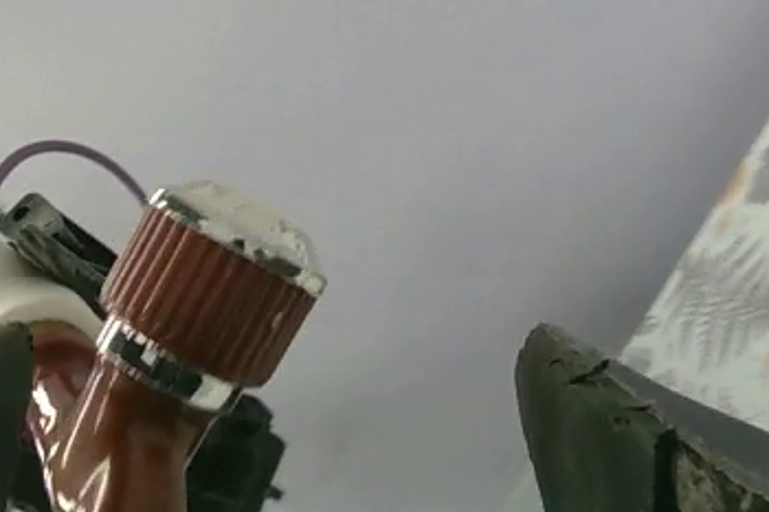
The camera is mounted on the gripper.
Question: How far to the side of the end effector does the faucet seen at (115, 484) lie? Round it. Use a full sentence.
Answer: The lateral shift required before the jaws line up with the faucet seen at (115, 484) is 1 in to the left.

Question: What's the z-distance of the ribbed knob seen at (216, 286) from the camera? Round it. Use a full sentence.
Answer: The camera sees the ribbed knob seen at (216, 286) at a depth of 6 in.

